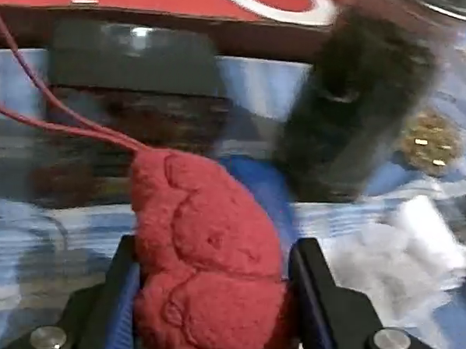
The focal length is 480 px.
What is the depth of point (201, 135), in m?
0.177
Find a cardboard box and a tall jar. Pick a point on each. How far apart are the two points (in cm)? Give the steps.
Cardboard box: pixel (258, 2), depth ≈ 38.5 cm
Tall jar: pixel (410, 5), depth ≈ 16.9 cm
Gap in the image plane ≈ 7.1 cm
Depth gap = 38.5 - 16.9 = 21.6 cm
Straight-line distance = √(gap in the image plane² + depth gap²) = √(7.1² + 21.6²) = 22.7 cm
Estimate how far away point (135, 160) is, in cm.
12.7
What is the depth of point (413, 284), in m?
0.198
